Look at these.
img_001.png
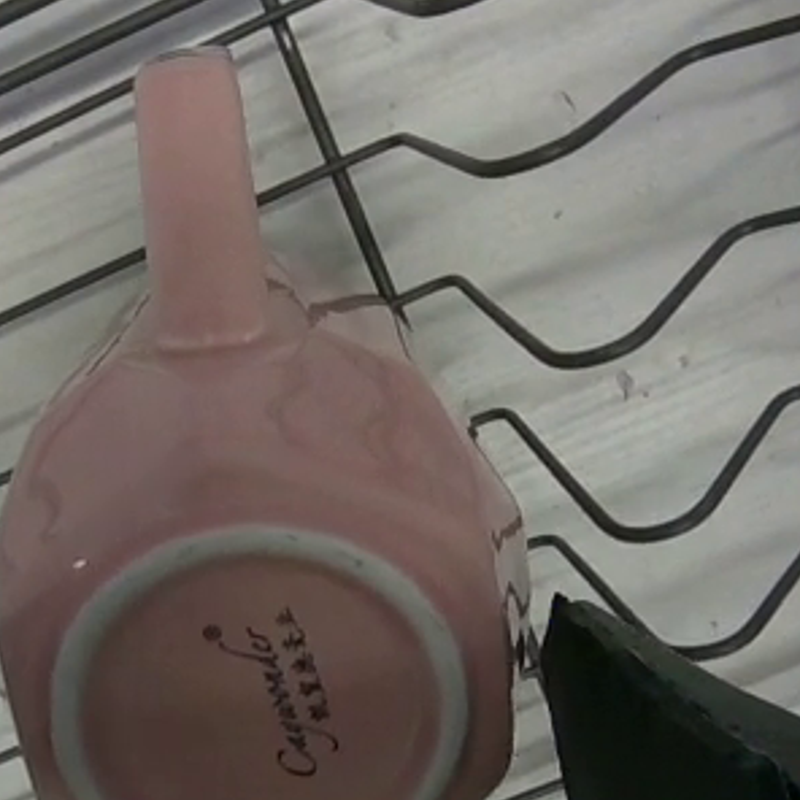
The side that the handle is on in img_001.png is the left.
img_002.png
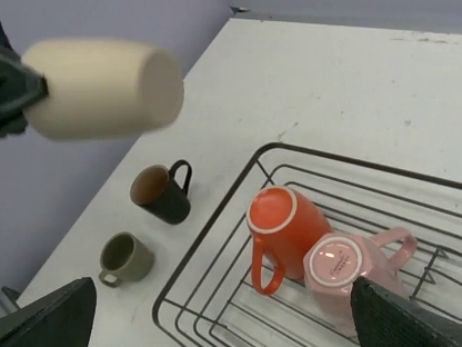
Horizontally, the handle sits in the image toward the right.
